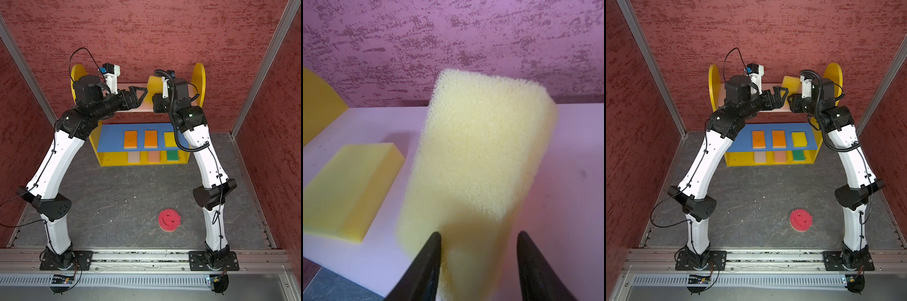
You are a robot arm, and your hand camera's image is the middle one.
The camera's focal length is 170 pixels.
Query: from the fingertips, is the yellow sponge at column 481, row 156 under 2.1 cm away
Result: no
